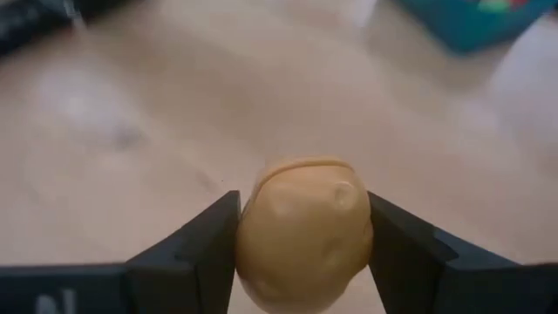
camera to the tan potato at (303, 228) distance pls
approx. 8.1 centimetres
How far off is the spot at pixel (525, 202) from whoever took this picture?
approx. 24.5 centimetres
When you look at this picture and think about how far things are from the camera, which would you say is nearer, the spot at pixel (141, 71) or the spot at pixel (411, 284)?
the spot at pixel (411, 284)
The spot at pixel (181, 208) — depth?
approx. 23.9 centimetres
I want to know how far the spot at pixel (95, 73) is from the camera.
approx. 32.0 centimetres
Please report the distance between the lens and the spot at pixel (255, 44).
approx. 34.7 centimetres
